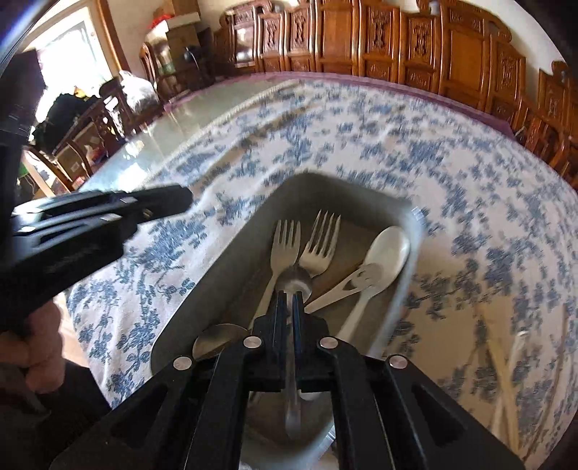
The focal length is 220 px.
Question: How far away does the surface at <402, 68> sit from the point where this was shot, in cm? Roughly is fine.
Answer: 75

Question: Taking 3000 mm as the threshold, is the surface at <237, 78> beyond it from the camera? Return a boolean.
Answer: False

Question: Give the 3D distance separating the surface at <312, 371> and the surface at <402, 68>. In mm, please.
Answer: 1291

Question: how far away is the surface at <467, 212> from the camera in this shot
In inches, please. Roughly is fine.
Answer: 8

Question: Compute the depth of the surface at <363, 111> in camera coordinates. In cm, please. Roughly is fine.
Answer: 37

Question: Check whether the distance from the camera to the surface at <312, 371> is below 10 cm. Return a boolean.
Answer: True

